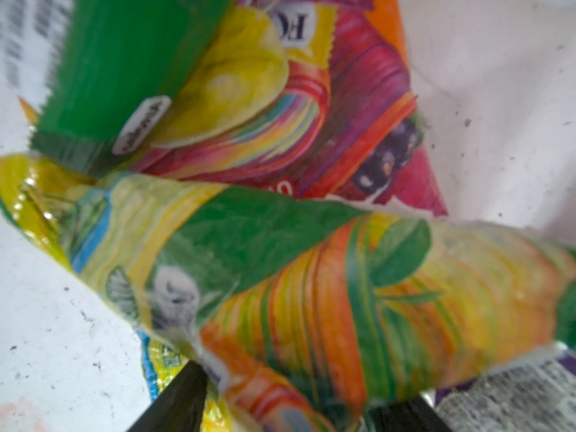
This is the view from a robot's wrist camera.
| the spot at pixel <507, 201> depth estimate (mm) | 100 |
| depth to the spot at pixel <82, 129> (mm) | 62 |
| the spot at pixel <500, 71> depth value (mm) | 92 |
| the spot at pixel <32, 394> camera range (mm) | 122 |
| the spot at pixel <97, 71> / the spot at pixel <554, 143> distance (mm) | 151 |
